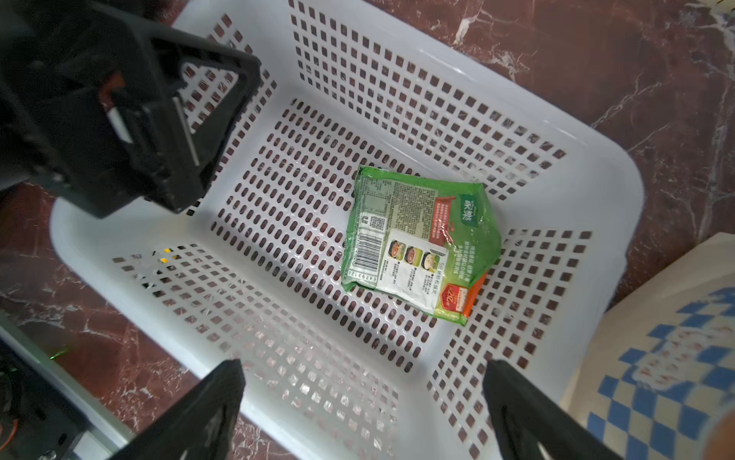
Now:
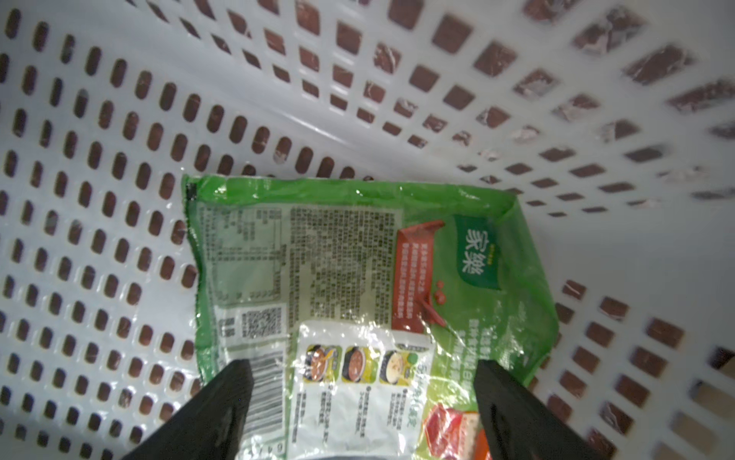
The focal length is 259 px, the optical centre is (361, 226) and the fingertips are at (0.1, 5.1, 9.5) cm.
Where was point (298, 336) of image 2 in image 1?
[389, 234]
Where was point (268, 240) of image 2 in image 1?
[385, 191]
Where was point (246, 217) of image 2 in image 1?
[379, 182]
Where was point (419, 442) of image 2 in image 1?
[437, 303]
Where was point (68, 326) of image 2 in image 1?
[295, 217]
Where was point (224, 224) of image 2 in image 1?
[371, 182]
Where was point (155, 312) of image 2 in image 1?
[330, 218]
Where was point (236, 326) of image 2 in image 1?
[368, 220]
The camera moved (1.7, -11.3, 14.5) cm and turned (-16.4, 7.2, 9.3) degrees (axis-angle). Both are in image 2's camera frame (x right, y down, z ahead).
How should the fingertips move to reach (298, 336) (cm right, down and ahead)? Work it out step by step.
Match in image 1: (389, 234)
Lens distortion: small
Corrected for the turn = (389, 234) rotated by (16.4, -7.2, -9.3) degrees = (351, 157)
Parallax in y = 157 - 336 = -179 px
Pixels from centre = 157 - 226 = -69 px
Depth = (focal length · move down - pixels from centre · move ahead) / parallax = (259 · (-11.3) - (-69) · 14.5) / (-179) = (-2926.7 - (-1000.5)) / (-179) = -1926.2 / (-179) = 10.8 cm
Right of the camera ≈ -2.6 cm
Down from the camera ≈ 4.3 cm
Offset = (right, down, depth) - fingertips = (-2.6, 4.3, 10.8) - (0.1, 5.1, 9.5) = (-2.7, -0.8, 1.3) cm
If I closed now, would that point be between the fingertips? maybe
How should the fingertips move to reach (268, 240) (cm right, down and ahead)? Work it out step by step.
Match in image 1: (385, 191)
Lens distortion: small
Corrected for the turn = (385, 191) rotated by (16.4, -7.2, -9.3) degrees = (340, 110)
Parallax in y = 110 - 240 = -130 px
Pixels from centre = 110 - 226 = -116 px
Depth = (focal length · move down - pixels from centre · move ahead) / parallax = (259 · (-11.3) - (-116) · 14.5) / (-130) = (-2926.7 - (-1682)) / (-130) = -1244.7 / (-130) = 9.6 cm
Right of the camera = (x - centre x) · depth / focal length = (268 - 361) · 9.6 / 259 = -3.4 cm
Down from the camera = (y - centre y) · depth / focal length = (240 - 226) · 9.6 / 259 = 0.5 cm
Offset = (right, down, depth) - fingertips = (-3.4, 0.5, 9.6) - (0.1, 5.1, 9.5) = (-3.5, -4.6, 0.1) cm
If I closed now, would that point be between the fingertips? no
